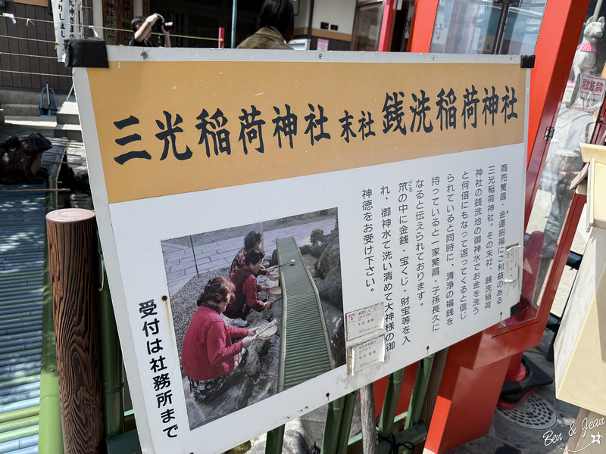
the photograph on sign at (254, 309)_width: 15.1 in
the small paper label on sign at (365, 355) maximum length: 3.7 in
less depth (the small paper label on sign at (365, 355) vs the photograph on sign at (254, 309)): The photograph on sign
